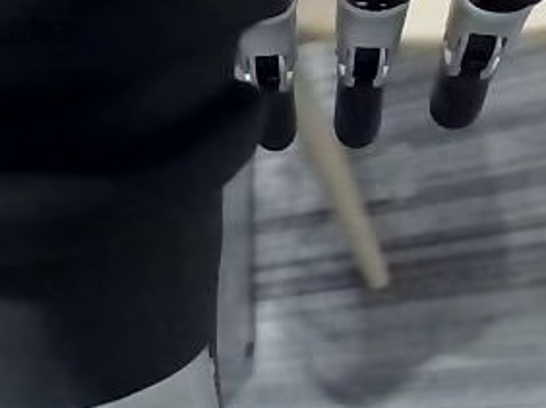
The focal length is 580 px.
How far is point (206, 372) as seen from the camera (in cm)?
7.1

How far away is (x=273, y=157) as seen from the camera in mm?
763

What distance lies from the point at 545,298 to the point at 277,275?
0.957 feet

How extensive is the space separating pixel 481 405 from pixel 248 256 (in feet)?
1.000

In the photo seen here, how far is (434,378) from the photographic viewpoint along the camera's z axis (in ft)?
1.864

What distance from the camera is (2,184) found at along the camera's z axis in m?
0.049

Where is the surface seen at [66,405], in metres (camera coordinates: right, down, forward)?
(-0.022, 0.021, 0.060)

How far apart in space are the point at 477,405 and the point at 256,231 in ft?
1.070

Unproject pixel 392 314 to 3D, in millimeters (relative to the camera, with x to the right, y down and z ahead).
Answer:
(129, 119, 614)

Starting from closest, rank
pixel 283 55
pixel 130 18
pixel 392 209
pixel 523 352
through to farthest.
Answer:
1. pixel 130 18
2. pixel 283 55
3. pixel 523 352
4. pixel 392 209

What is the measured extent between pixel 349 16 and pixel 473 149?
0.575 m

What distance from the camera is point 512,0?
0.359ft

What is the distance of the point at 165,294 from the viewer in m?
0.060

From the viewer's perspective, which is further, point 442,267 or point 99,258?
point 442,267

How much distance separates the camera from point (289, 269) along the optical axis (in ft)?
2.239

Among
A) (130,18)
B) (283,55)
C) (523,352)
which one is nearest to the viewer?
(130,18)

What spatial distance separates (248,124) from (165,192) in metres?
0.013

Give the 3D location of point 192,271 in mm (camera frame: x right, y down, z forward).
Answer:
(-9, 7, 63)

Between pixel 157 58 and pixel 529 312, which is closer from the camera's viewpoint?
pixel 157 58

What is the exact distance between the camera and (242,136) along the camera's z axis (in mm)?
62

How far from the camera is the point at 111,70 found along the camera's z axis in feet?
0.161

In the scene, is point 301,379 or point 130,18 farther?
point 301,379

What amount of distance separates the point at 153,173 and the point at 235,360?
0.603 metres
